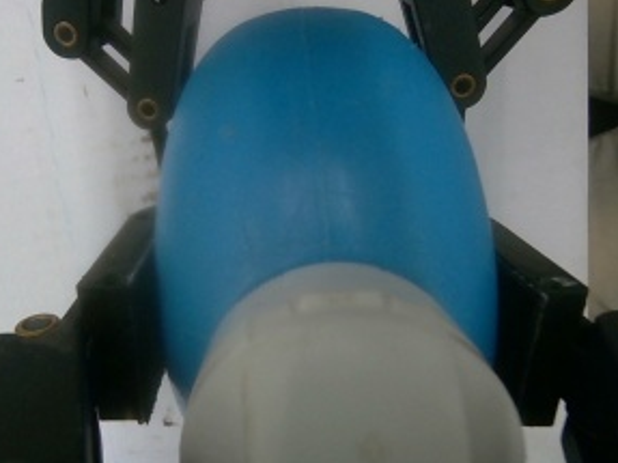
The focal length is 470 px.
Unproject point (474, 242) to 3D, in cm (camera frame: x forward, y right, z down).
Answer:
(8.1, 2.7, 0.2)

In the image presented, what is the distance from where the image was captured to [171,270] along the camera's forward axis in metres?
0.078

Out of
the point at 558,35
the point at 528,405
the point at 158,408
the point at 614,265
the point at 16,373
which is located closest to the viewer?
the point at 16,373

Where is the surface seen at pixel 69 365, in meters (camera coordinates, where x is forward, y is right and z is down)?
(0.062, -0.033, 0.019)

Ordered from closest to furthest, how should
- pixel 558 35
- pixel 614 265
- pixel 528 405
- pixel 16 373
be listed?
1. pixel 16 373
2. pixel 528 405
3. pixel 558 35
4. pixel 614 265

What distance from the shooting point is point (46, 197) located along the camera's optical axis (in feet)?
0.871

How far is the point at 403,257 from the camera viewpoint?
0.237 feet

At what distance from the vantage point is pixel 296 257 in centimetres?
7.0

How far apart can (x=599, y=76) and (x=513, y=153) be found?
0.221 meters

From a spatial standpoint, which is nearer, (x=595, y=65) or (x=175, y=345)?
(x=175, y=345)

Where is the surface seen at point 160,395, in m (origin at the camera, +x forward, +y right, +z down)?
(0.291, -0.095, 0.104)

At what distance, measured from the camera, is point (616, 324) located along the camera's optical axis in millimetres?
77

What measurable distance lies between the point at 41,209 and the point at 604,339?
283 millimetres

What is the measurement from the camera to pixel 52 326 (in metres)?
0.070

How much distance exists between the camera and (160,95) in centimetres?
9.5

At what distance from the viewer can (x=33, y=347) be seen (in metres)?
0.064

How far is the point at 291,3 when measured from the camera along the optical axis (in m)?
0.250

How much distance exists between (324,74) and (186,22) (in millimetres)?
38

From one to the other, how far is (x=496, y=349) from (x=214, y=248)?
2.11 inches

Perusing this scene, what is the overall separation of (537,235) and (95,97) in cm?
26.4

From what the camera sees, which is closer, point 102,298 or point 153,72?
point 102,298

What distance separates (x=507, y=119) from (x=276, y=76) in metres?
0.221
